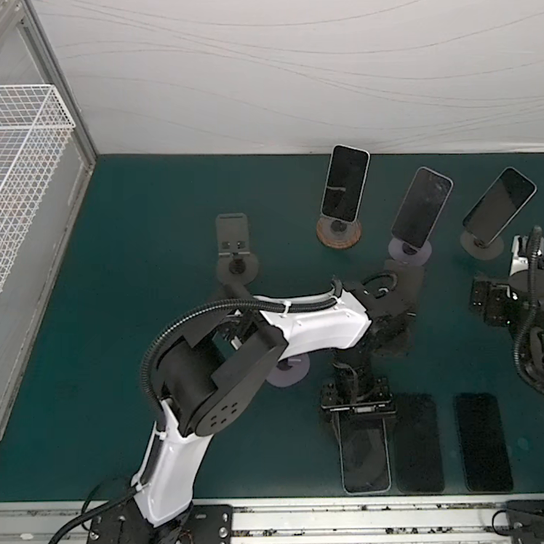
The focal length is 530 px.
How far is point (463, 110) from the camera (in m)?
1.206
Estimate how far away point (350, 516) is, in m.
0.775
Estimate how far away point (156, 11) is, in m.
0.997
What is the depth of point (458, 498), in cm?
78.9
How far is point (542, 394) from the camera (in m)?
0.624
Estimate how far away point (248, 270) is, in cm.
105.0
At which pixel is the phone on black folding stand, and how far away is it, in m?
(486, 459), 0.816 m
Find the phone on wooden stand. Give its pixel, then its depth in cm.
(352, 162), 100.8 cm
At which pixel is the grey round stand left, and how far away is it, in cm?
(236, 267), 105.8 cm
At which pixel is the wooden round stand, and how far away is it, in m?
(337, 236), 1.101 m
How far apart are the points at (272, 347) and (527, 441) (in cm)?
55.4
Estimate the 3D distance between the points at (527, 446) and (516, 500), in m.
0.088
